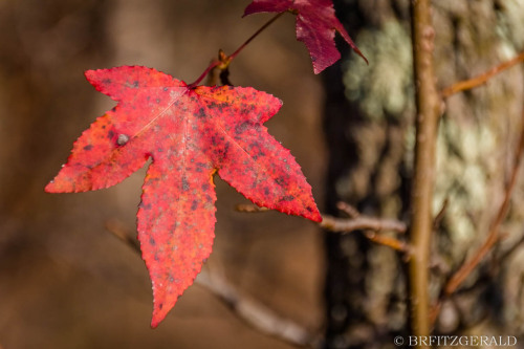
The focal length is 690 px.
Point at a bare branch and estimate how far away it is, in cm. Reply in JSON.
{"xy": [362, 224], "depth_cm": 30.1}
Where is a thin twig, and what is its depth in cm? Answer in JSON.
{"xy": [238, 302], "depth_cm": 40.8}
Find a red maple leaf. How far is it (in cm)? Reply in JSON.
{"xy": [183, 165], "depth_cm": 27.7}
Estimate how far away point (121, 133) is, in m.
0.27
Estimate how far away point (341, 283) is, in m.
0.44
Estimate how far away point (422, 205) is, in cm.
30.0
